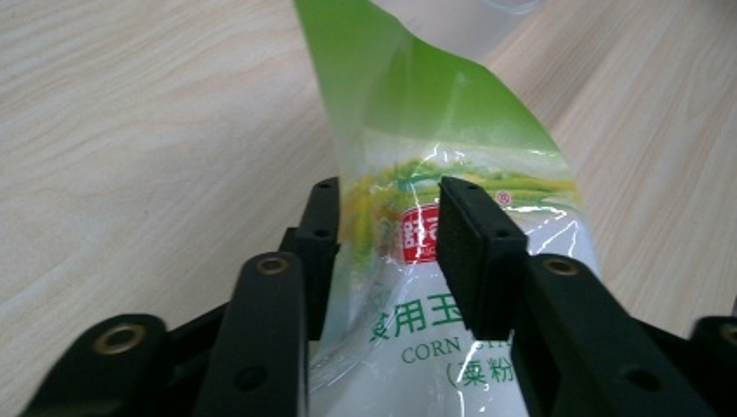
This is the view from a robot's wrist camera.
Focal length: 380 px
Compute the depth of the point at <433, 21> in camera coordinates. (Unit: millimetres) Roughly 202 millimetres from the viewpoint.
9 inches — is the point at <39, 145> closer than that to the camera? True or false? true
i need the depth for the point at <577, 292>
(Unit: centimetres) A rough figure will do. It's 7 centimetres away.
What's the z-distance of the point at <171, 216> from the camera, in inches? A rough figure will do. About 5 inches from the camera.
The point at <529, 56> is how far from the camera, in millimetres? Its depth is about 215 millimetres.
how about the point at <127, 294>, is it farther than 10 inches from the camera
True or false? false
